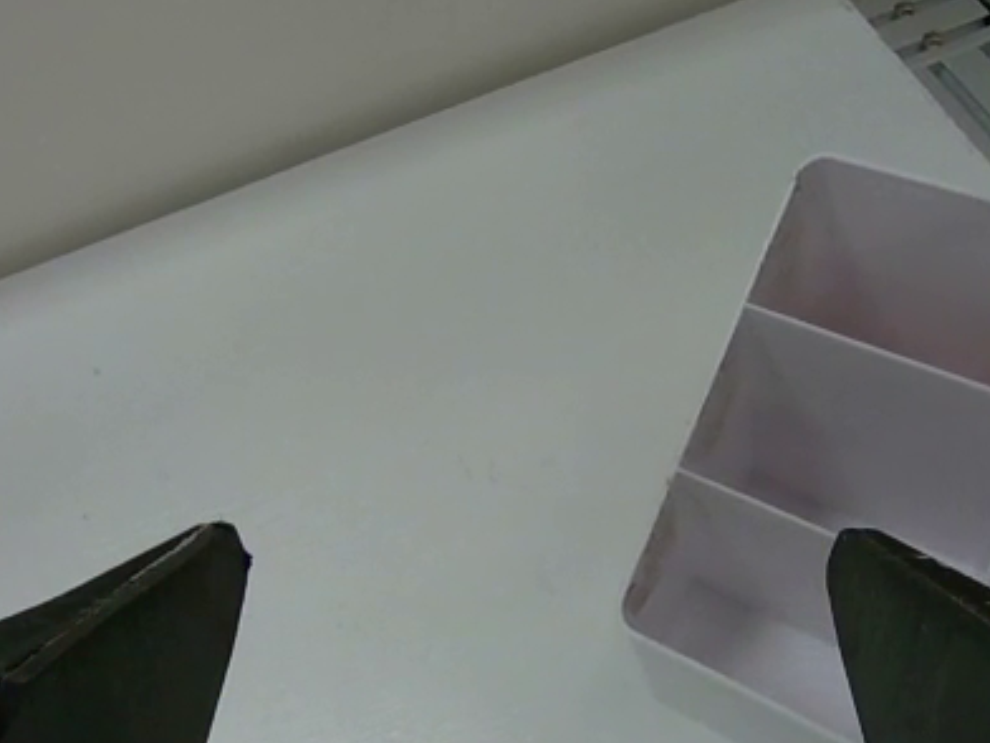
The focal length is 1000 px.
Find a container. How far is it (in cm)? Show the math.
Location: (918, 332)
Endpoints: (740, 742), (974, 196)
Apparent size = √((974 − 740)² + (742 − 196)²) = 594 px
Actual size ≈ 19.5 cm
Depth = focal length × actual size / apparent size = 1000 × 19.5 / 594 = 32.8 cm
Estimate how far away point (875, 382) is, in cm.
29.9
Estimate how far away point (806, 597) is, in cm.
33.0
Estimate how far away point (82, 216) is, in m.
0.541
